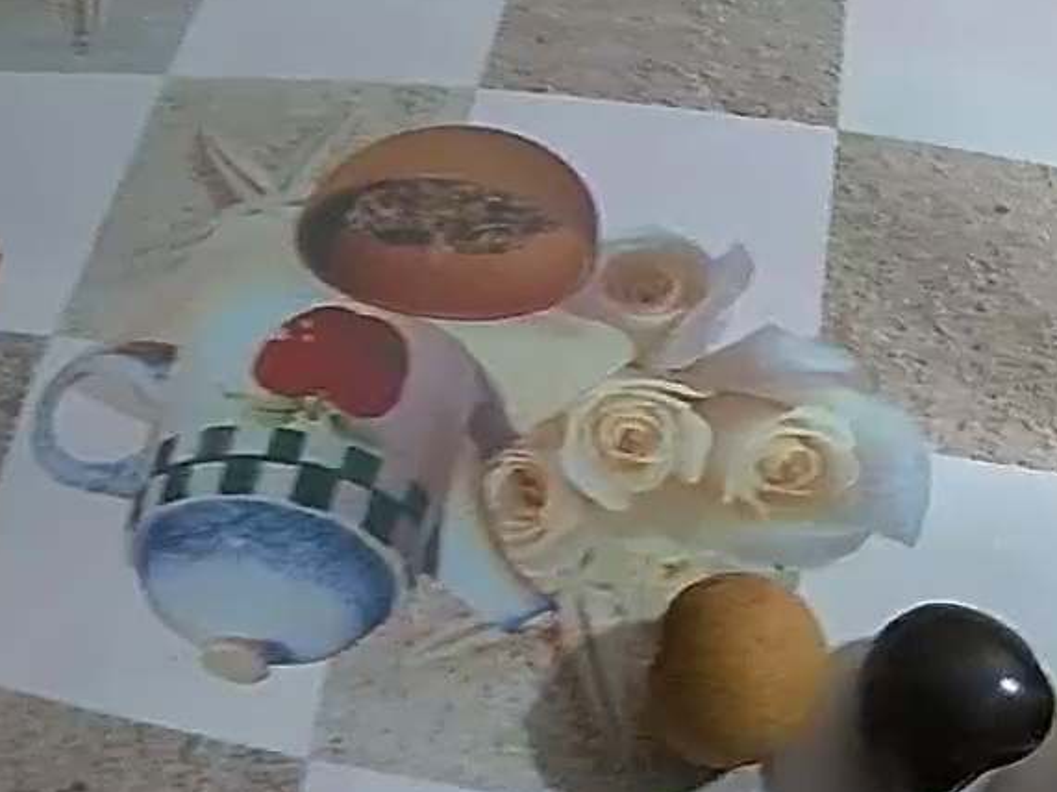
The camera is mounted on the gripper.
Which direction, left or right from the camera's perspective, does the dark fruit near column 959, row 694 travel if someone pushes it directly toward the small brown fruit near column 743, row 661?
left

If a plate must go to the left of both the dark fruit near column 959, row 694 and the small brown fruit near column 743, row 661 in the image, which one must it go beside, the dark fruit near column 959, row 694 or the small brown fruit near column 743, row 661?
the small brown fruit

